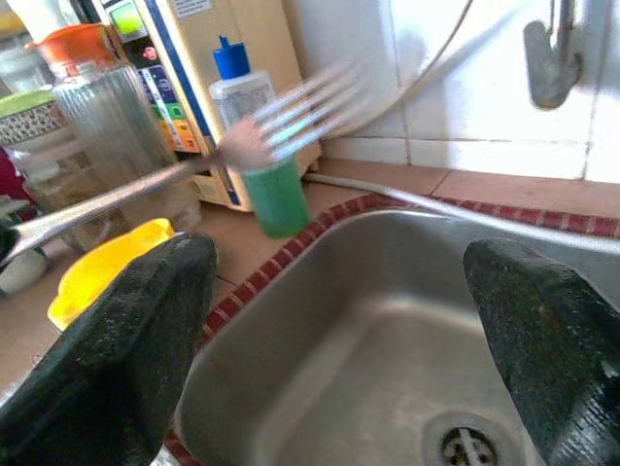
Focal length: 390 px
Question: I'm trying to tell which is farther from the camera, the point at 326,212 or the point at 171,364.
Answer: the point at 326,212

Question: Looking at this photo, what's the depth of the point at 611,388?
Answer: 56 mm

Question: What is the direct line distance between the point at 493,296 and the point at 611,388?
Answer: 32 mm

